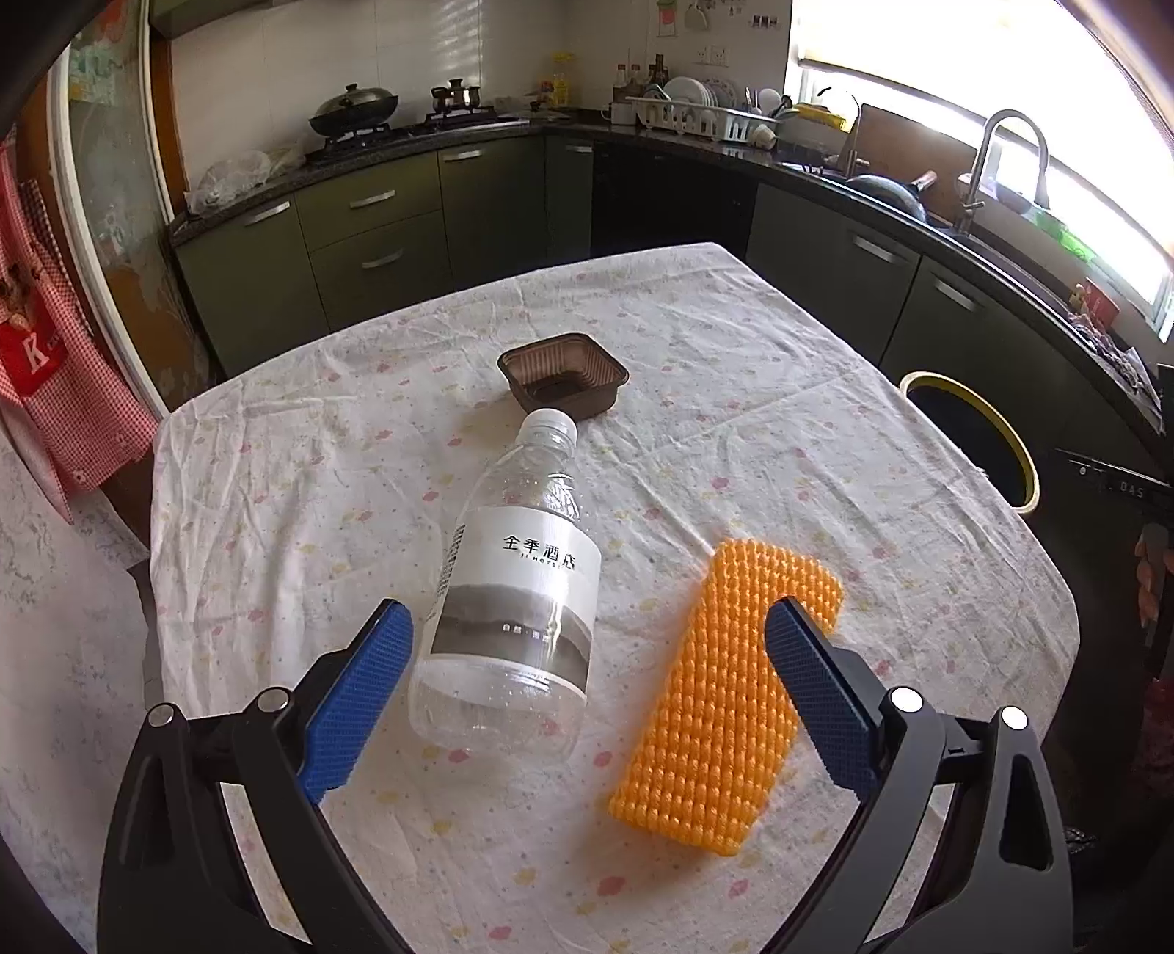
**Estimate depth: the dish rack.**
About 37.7 in.

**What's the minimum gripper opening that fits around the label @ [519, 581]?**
Around 2.4 in, I'd say.

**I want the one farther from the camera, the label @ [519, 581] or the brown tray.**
The brown tray lies farther out.

